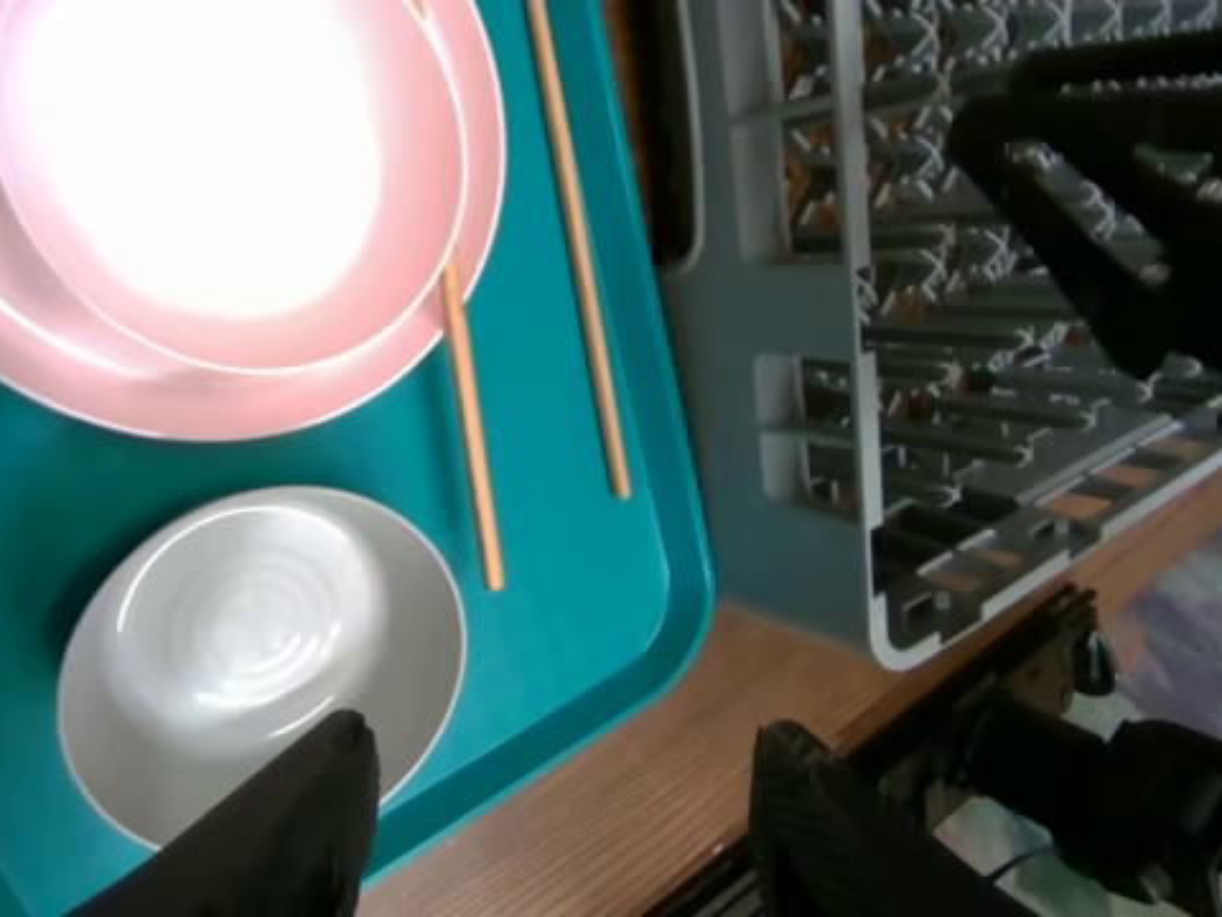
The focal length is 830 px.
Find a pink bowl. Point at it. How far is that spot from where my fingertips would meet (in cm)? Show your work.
Where the fingertips would meet: at (559, 753), depth ~ 9.5 cm
Pink bowl: at (240, 220), depth ~ 25.8 cm
Forward = object depth - fingertip depth = 25.8 - 9.5 = 16.3 cm
Right of the fingertips ~ -10.2 cm
Down from the fingertips ~ -10.9 cm
Distance = sqrt(forward**2 + right**2 + down**2) = sqrt(16.3**2 + (-10.2)**2 + (-10.9)**2) = 22.1 cm
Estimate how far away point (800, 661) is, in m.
0.442
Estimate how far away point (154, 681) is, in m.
0.270
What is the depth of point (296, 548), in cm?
28.7
